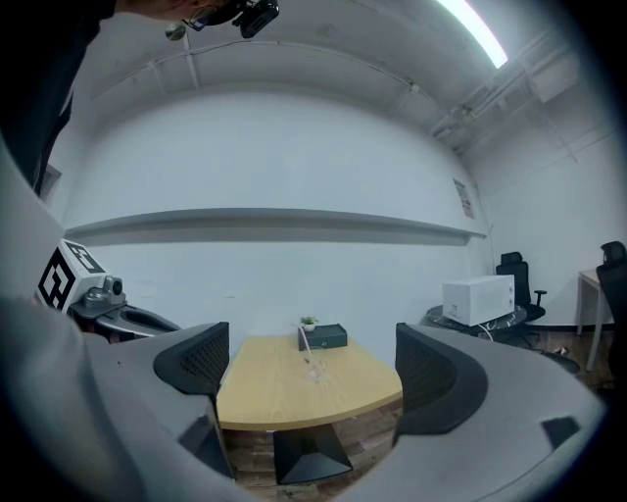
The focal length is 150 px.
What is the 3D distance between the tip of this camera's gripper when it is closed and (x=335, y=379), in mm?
516

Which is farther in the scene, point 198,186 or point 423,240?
point 423,240

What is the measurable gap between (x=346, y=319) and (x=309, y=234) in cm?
61.9

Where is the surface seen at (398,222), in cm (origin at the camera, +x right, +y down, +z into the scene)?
(66.6, -22.4, 105.4)

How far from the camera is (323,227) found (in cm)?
100.3

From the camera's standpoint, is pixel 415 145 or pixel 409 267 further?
pixel 415 145

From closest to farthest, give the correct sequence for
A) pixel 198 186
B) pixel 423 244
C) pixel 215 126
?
pixel 198 186 < pixel 215 126 < pixel 423 244

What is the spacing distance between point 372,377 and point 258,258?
82.3 cm

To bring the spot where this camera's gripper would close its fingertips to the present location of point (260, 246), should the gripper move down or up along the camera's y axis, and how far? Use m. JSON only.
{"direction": "up", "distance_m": 0.079}

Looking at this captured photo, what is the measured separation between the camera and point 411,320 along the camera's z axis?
1048mm

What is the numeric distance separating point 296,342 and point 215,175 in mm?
1071

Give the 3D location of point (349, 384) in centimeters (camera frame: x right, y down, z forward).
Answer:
(12.1, 44.8, 38.7)

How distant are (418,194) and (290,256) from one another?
47.84 inches

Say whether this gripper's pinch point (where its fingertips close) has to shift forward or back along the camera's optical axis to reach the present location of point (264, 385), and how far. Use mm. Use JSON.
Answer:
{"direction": "forward", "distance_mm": 272}

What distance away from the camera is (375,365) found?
485 millimetres

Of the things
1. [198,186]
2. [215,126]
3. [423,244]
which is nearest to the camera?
[198,186]

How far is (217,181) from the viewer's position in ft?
2.386

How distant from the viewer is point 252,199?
75.6 centimetres

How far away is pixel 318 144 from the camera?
940mm

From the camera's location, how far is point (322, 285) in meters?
0.935

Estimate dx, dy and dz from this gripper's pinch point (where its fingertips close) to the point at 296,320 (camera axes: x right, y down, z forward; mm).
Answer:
(-96, 375, 755)

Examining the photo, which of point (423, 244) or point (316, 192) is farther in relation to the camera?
point (423, 244)

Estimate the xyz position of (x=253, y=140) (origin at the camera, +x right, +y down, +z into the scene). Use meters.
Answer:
(-0.405, -0.746, 0.828)

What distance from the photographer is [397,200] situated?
3.321ft

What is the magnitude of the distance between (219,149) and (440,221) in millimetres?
1874

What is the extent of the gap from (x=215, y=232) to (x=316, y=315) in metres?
0.827

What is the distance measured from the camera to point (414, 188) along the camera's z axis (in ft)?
3.619
